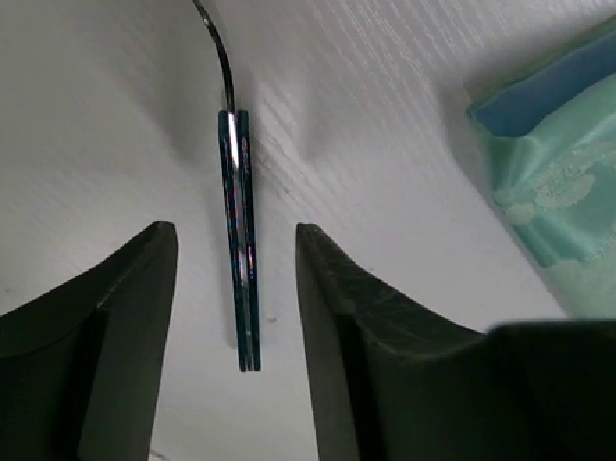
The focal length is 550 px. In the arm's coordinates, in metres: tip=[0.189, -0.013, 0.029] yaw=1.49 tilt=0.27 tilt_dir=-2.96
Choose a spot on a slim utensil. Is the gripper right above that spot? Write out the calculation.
Slim utensil: at (242, 193)
Going straight down, the gripper lands at: (236, 203)
Offset right in the image ≈ 0.002 m
Offset up in the image ≈ 0.004 m
Image right, in the arm's axes = (cos(yaw), sin(yaw)) = (cos(1.49), sin(1.49)) = (0.081, 0.997)
Image up, in the arm's axes = (-sin(yaw), cos(yaw)) = (-0.997, 0.081)
Move = offset right × image right + offset up × image up = 0.002 × (0.081, 0.997) + 0.004 × (-0.997, 0.081) = (-0.004, 0.002) m
New position = tip + move = (0.189, -0.013) + (-0.004, 0.002) = (0.185, -0.011) m
Length of the move = √((-0.004)² + 0.002²) = 0.004 m
Lined up (within 0.02 m)? 0.004 < 0.02, so yes
